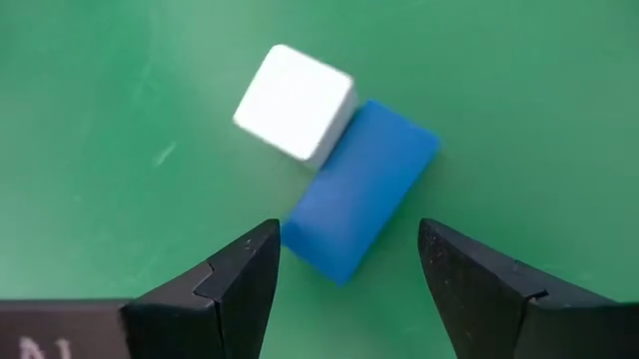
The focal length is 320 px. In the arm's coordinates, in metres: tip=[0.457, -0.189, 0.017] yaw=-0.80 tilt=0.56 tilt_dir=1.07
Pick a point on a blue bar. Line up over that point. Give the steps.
Blue bar: at (360, 189)
Where the gripper would land: (352, 238)
Gap right in the picture ≈ 0.003 m
Gap up in the picture ≈ 0.016 m
Picture right, in the arm's axes = (cos(yaw), sin(yaw)) = (cos(-0.80), sin(-0.80)) = (0.697, -0.717)
Picture up, in the arm's axes = (-sin(yaw), cos(yaw)) = (0.717, 0.697)
Move = gap right × picture right + gap up × picture up = 0.003 × (0.697, -0.717) + 0.016 × (0.717, 0.697) = (0.014, 0.009) m
Goal = tip + move = (0.457, -0.189) + (0.014, 0.009) = (0.471, -0.180) m
Distance to move = √(0.014² + 0.009²) = 0.017 m
Already lined up (within 0.02 m)? 0.017 < 0.02, so yes
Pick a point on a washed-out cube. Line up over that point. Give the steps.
Washed-out cube: at (296, 102)
Where the gripper would land: (352, 238)
Gap right in the picture ≈ -0.015 m
Gap up in the picture ≈ 0.041 m
Picture right, in the arm's axes = (cos(yaw), sin(yaw)) = (cos(-0.80), sin(-0.80)) = (0.697, -0.717)
Picture up, in the arm's axes = (-sin(yaw), cos(yaw)) = (0.717, 0.697)
Move = gap right × picture right + gap up × picture up = -0.015 × (0.697, -0.717) + 0.041 × (0.717, 0.697) = (0.019, 0.039) m
Goal = tip + move = (0.457, -0.189) + (0.019, 0.039) = (0.476, -0.150) m
Distance to move = √(0.019² + 0.039²) = 0.043 m
Already lined up (within 0.02 m)? 0.043 ≥ 0.02, so no
